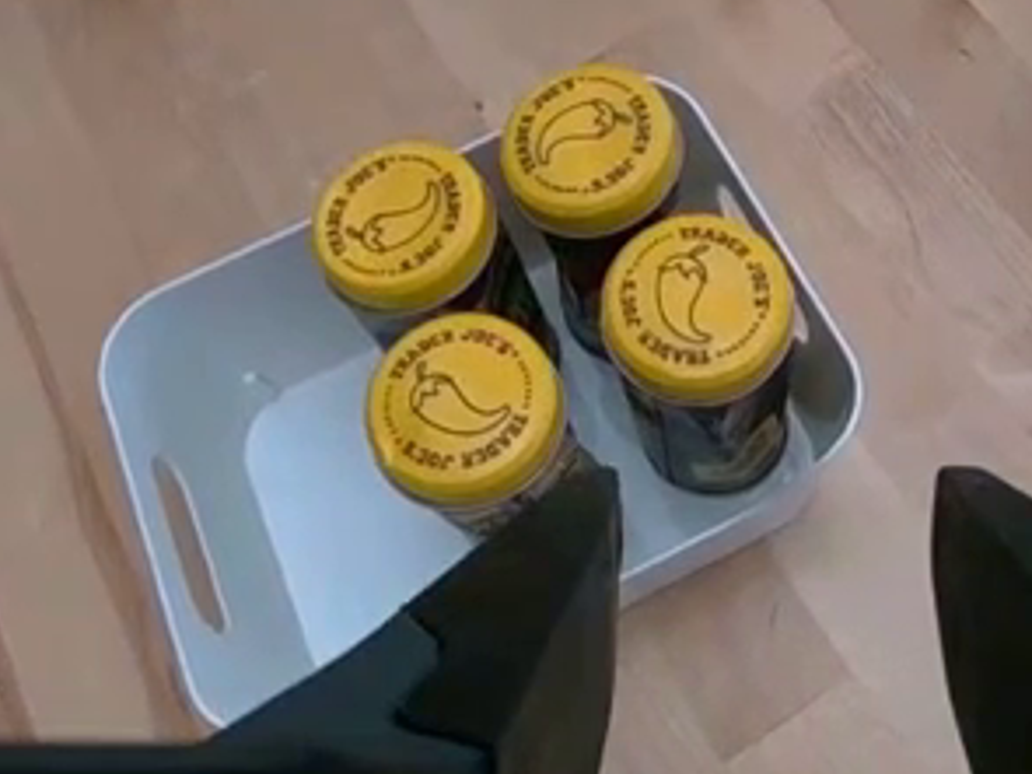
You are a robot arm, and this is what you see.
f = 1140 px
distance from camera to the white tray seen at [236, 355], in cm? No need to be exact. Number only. 38
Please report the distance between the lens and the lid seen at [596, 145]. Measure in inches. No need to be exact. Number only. 12
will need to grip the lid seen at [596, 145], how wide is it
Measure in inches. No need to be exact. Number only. 2
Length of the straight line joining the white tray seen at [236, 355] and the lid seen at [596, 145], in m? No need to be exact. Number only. 0.15
